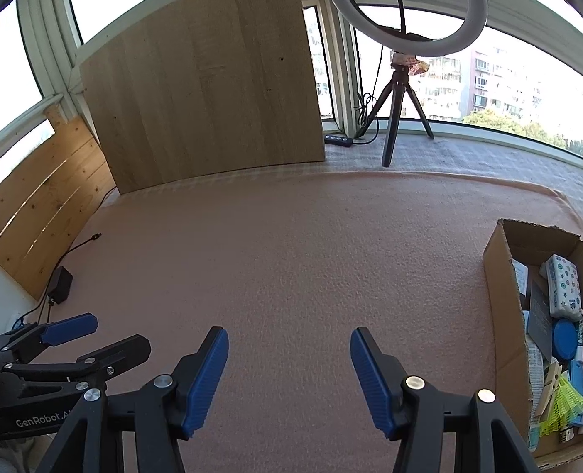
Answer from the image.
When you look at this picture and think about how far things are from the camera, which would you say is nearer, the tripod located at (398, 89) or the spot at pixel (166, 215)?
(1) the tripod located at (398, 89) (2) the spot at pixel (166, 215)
1
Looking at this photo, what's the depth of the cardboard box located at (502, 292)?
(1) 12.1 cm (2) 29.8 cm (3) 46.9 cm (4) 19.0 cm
4
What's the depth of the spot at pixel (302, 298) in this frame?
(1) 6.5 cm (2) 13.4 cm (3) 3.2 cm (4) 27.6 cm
4
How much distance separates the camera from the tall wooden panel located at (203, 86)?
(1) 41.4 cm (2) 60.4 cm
1
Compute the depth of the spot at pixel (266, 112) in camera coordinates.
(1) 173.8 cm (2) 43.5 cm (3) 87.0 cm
2
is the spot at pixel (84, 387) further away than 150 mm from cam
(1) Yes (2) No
2
